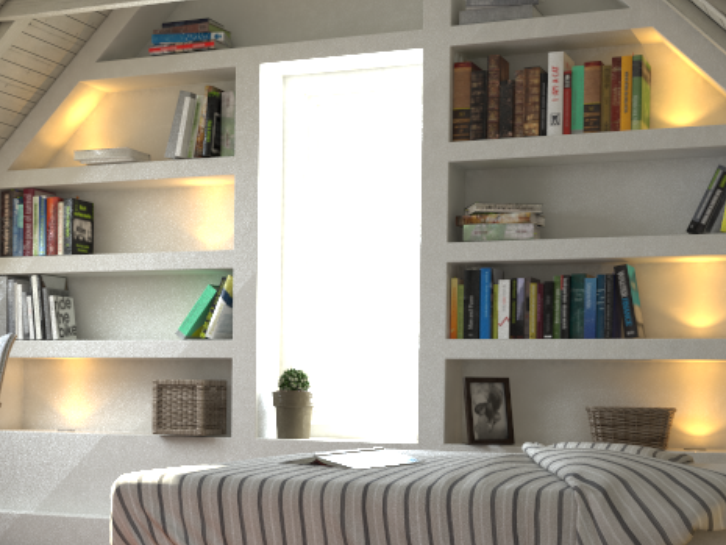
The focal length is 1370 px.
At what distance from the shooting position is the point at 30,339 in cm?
521

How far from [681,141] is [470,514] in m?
2.13

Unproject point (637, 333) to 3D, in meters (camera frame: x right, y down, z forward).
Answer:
(0.87, 0.20, 4.43)

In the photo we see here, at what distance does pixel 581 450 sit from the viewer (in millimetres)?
3056

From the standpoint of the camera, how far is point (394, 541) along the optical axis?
104 inches

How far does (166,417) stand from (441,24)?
65.6 inches

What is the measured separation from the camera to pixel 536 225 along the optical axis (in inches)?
182

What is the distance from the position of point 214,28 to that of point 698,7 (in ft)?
6.08

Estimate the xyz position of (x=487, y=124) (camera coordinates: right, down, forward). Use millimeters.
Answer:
(407, -482, 4652)

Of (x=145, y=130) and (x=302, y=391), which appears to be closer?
(x=302, y=391)

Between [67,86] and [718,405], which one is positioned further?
[67,86]

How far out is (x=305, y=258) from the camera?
5120 millimetres

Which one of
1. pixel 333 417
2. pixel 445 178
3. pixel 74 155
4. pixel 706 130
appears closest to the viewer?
pixel 706 130

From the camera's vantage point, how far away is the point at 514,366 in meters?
4.73

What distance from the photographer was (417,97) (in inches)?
199

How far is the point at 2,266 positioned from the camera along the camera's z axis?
17.3ft

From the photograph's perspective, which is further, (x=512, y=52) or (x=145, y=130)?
(x=145, y=130)

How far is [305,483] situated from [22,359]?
116 inches

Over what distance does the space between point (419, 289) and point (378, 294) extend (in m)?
0.18

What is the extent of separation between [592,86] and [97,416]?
2235 millimetres

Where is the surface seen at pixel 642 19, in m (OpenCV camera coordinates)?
(0.87, -0.78, 4.47)

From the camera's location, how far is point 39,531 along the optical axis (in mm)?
5027

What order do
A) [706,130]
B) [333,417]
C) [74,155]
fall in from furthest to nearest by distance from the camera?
1. [74,155]
2. [333,417]
3. [706,130]
